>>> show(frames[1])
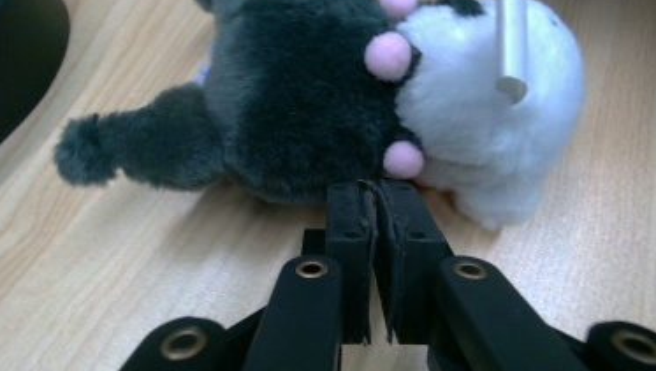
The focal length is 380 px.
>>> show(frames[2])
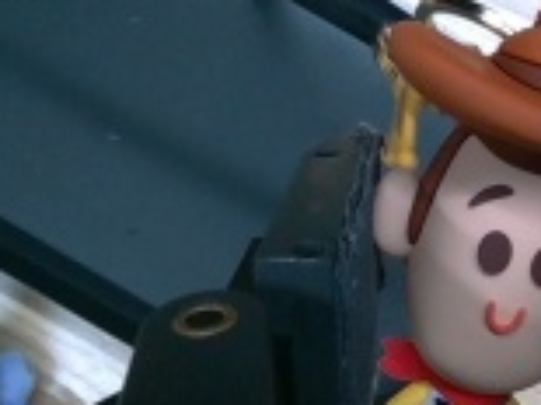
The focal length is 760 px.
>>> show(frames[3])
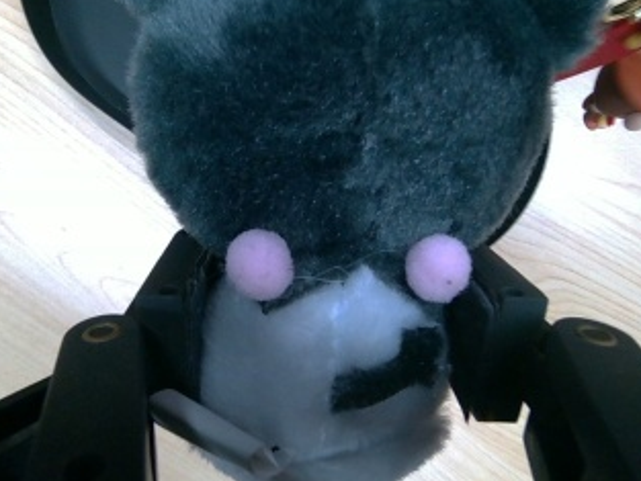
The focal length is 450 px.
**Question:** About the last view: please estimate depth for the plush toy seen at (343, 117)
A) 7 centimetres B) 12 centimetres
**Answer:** A

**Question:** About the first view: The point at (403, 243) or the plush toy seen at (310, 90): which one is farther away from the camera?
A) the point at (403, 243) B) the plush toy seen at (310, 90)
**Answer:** B

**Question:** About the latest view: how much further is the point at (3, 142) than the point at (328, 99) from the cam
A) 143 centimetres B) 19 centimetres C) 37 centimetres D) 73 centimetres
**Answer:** B

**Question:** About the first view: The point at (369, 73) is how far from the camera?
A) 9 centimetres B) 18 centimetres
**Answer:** A

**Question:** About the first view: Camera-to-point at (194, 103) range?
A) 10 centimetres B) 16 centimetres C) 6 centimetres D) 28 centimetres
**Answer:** A

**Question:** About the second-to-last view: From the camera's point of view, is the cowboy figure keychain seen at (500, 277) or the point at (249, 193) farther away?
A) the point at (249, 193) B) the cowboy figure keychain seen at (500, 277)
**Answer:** A

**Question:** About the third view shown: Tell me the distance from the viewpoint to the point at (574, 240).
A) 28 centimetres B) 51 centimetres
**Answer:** A

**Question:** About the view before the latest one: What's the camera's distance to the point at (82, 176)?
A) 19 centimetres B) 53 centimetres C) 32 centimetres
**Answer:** C

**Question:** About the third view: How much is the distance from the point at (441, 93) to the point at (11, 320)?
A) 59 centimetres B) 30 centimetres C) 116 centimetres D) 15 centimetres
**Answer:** B

